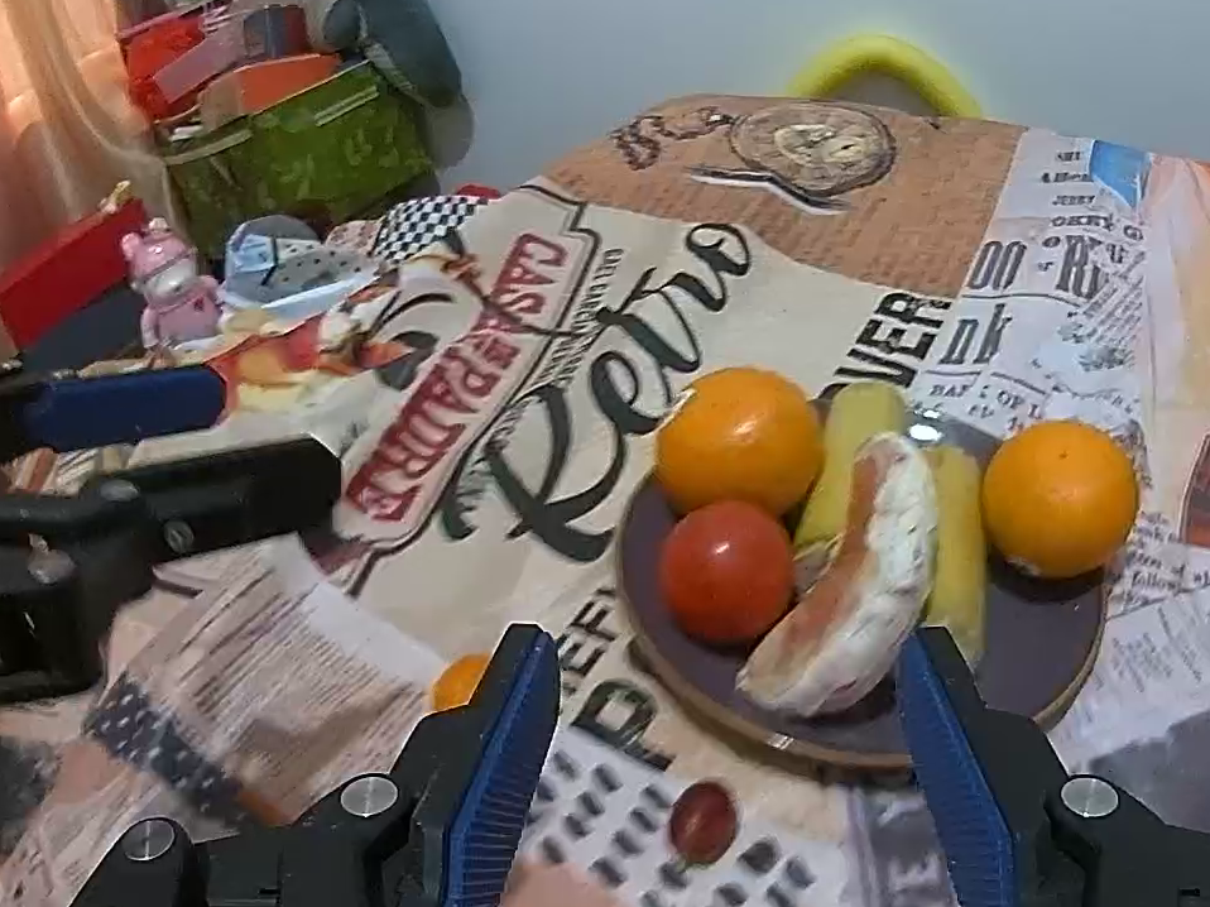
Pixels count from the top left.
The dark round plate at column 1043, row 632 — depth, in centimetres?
27.3 cm
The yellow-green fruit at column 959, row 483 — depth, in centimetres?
30.0 cm
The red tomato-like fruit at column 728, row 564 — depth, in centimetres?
25.9 cm
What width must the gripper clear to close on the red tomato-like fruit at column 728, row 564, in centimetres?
4.4 cm
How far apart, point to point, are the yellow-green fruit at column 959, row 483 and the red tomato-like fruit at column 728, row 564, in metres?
0.104 m
